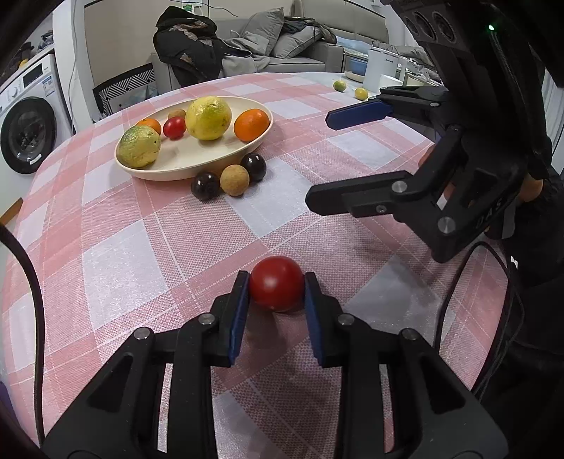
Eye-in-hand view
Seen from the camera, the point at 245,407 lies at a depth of 8.4 cm.
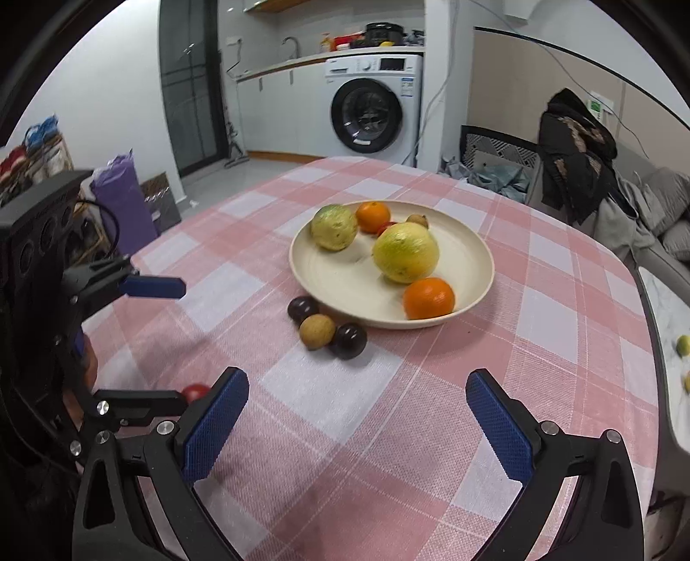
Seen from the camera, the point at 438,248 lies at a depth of 21.0 cm.
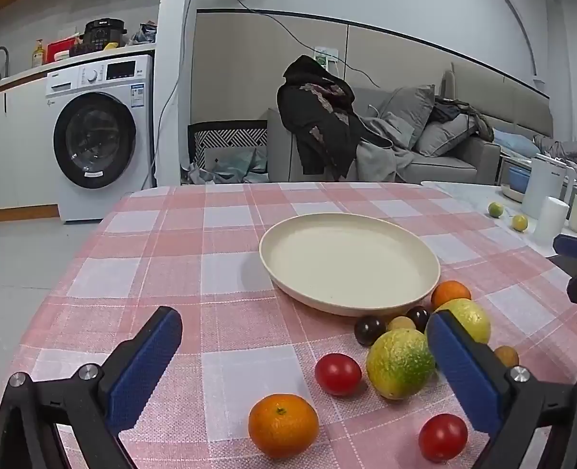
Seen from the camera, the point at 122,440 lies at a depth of 12.7 cm.
